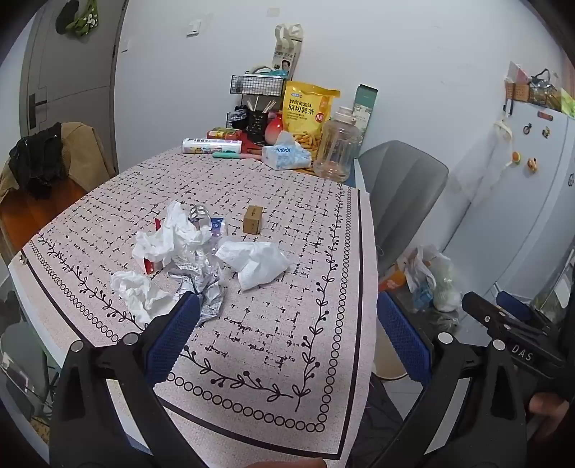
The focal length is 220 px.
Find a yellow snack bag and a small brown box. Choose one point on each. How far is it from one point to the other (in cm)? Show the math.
Yellow snack bag: pixel (307, 115), depth ≈ 73.1 cm
Small brown box: pixel (252, 220), depth ≈ 36.8 cm
Offset across the image ≈ 42.4 cm
Depth offset = 73.1 - 36.8 = 36.3 cm
Distance = √(offset across the image² + depth offset²) = √(42.4² + 36.3²) = 55.8 cm
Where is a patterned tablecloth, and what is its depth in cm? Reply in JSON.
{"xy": [273, 324], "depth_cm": 25.4}
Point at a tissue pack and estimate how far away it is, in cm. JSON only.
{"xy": [286, 155], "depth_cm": 63.2}
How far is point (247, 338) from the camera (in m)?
0.232
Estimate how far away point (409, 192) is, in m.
0.783
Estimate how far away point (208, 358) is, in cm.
20.1
